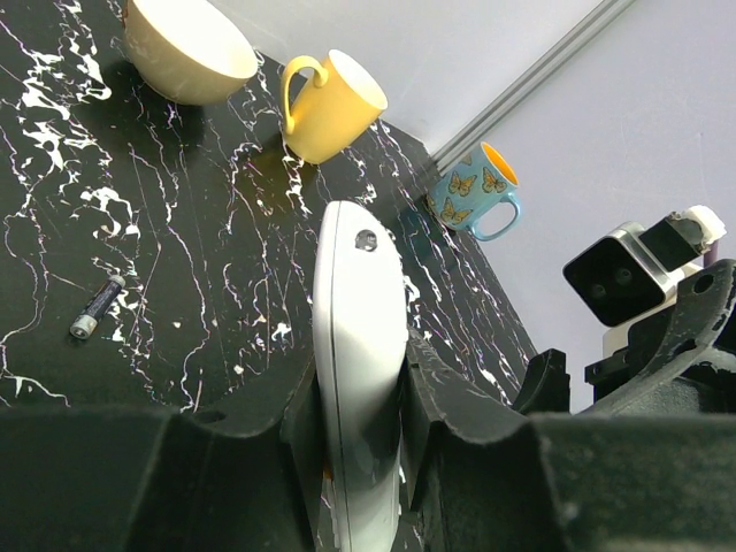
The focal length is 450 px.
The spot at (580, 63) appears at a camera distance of 0.735 m.
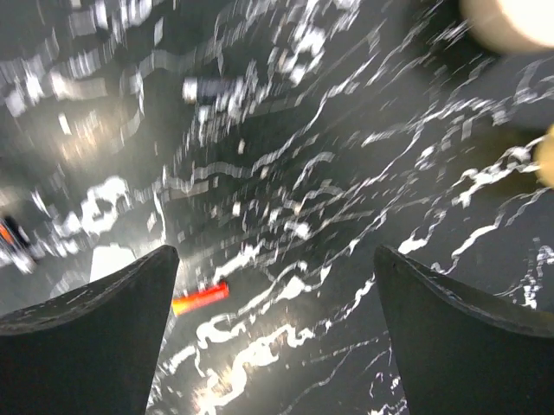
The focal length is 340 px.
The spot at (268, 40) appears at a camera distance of 0.263 m.
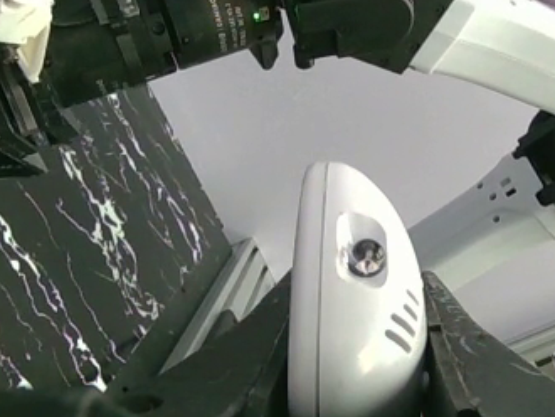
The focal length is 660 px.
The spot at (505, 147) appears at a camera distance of 0.823 m.
